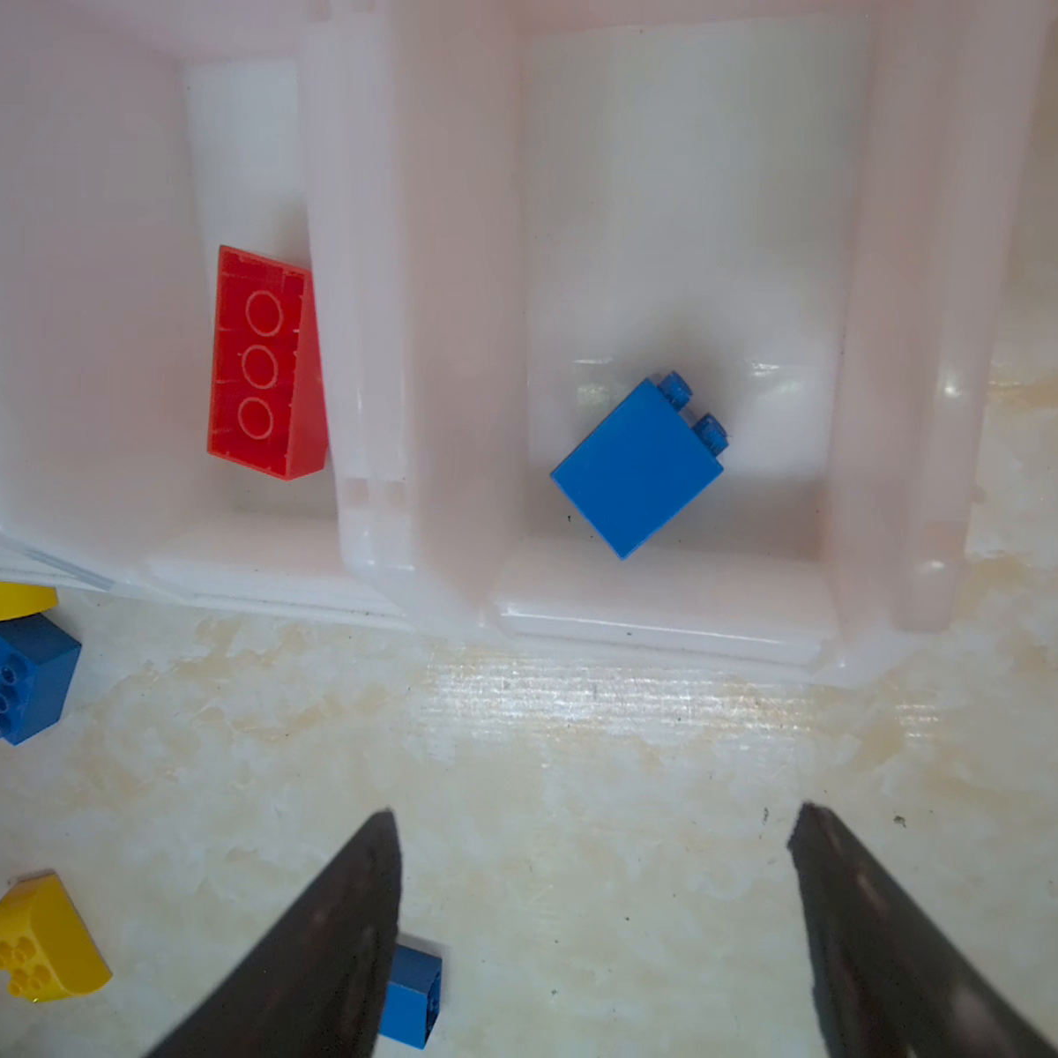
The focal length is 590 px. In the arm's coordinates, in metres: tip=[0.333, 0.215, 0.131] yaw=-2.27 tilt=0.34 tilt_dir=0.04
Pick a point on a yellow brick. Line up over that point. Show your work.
Yellow brick: pixel (45, 949)
Going straight down, the gripper lands at: (651, 638)
Offset right in the image ≈ -0.311 m
Offset up in the image ≈ -0.202 m
Image right, in the arm's axes = (cos(yaw), sin(yaw)) = (cos(-2.27), sin(-2.27)) = (-0.644, -0.765)
Image up, in the arm's axes = (-sin(yaw), cos(yaw)) = (0.765, -0.644)
Move = offset right * image right + offset up * image up = -0.311 * (-0.644, -0.765) + (-0.202) * (0.765, -0.644) = (0.046, 0.368) m
Target = tip + move = (0.333, 0.215) + (0.046, 0.368) = (0.379, 0.583) m
Length of the move = sqrt(0.046^2 + 0.368^2) = 0.371 m
Lined up already (within 0.02 m)? 0.371 >= 0.02, so no
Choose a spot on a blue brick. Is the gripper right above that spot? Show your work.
Blue brick: pixel (21, 666)
Going straight down, the gripper lands at: (651, 638)
Offset right in the image ≈ -0.277 m
Offset up in the image ≈ -0.050 m
Image right, in the arm's axes = (cos(yaw), sin(yaw)) = (cos(-2.27), sin(-2.27)) = (-0.644, -0.765)
Image up, in the arm's axes = (-sin(yaw), cos(yaw)) = (0.765, -0.644)
Move = offset right * image right + offset up * image up = -0.277 * (-0.644, -0.765) + (-0.050) * (0.765, -0.644) = (0.140, 0.244) m
Target = tip + move = (0.333, 0.215) + (0.140, 0.244) = (0.473, 0.459) m
Length of the move = sqrt(0.140^2 + 0.244^2) = 0.281 m
Lined up (within 0.02 m)? 0.281 >= 0.02, so no
